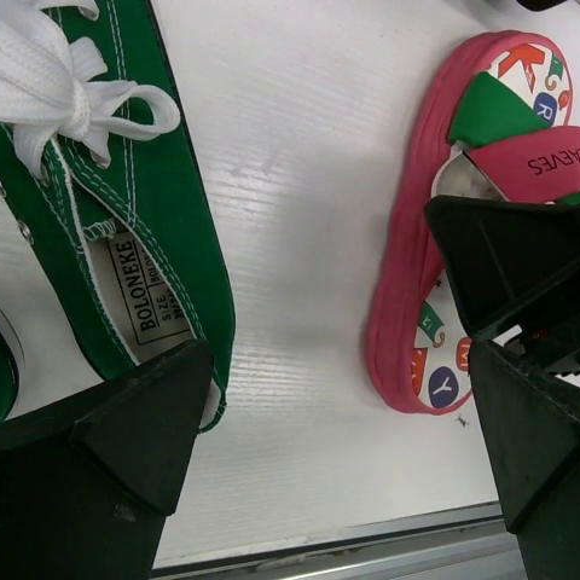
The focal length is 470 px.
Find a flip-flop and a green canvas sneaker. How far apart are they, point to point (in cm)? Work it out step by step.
Flip-flop: at (497, 103), depth: about 26.5 cm
Green canvas sneaker: at (86, 156), depth: about 14.9 cm
Offset across the image: about 17.7 cm
Depth offset = 26.5 - 14.9 = 11.6 cm
Total distance = sqrt(offset across the image^2 + depth offset^2) = sqrt(17.7^2 + 11.6^2) = 21.2 cm
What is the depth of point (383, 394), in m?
0.287
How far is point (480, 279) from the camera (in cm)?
20.4
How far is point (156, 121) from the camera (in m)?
0.166
